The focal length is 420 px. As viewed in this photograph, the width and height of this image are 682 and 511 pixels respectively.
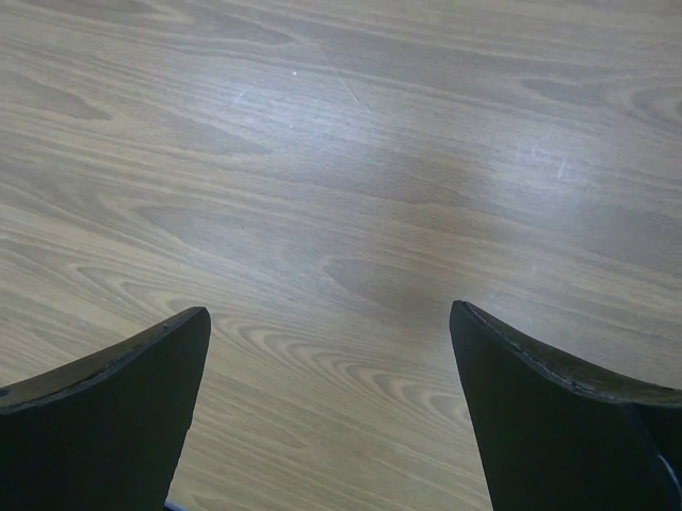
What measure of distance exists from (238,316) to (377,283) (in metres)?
0.111

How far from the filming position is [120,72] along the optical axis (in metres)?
0.306

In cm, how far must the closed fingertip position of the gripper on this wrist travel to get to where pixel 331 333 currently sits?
15.5

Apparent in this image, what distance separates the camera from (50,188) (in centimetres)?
34.3

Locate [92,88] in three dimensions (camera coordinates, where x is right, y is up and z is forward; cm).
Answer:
(-19.0, 12.8, 31.5)

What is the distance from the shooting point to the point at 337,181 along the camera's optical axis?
279 mm

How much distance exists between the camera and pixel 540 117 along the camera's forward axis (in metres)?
0.240

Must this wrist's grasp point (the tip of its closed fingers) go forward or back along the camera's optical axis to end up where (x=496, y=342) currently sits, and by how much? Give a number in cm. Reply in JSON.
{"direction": "back", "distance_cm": 4.3}

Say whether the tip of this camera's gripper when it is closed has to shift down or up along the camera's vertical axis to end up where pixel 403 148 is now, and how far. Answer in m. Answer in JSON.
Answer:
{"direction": "up", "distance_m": 0.088}

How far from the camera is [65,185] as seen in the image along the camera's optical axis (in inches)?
13.32

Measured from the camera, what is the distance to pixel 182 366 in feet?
0.407

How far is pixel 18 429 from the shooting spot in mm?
63

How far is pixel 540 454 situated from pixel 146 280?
1.049 ft

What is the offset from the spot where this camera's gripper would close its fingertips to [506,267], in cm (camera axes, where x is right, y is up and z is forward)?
(10.7, 1.4, 11.2)

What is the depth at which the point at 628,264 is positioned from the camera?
0.796 ft

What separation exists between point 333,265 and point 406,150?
9.0 cm

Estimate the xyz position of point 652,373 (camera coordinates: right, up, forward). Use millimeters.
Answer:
(186, -69, 250)

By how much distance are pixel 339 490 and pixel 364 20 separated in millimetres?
333

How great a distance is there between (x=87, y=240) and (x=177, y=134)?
123mm

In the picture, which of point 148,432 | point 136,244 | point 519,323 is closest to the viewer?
point 148,432

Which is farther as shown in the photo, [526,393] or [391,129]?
[391,129]

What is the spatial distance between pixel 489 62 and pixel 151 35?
0.755 feet

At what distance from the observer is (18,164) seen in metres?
0.347

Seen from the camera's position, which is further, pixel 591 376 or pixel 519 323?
pixel 519 323

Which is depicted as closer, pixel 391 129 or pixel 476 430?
pixel 476 430

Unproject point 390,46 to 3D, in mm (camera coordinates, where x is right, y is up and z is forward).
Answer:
(29, 129, 254)

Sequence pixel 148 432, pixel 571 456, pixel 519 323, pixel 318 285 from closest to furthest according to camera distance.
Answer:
1. pixel 571 456
2. pixel 148 432
3. pixel 519 323
4. pixel 318 285
